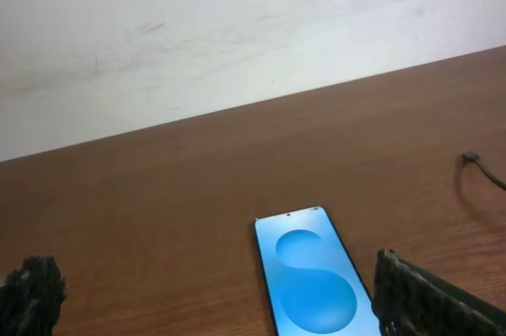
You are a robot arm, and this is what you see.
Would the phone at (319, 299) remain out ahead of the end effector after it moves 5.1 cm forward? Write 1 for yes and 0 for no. 1
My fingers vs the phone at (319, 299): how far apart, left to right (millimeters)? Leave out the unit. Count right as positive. 78
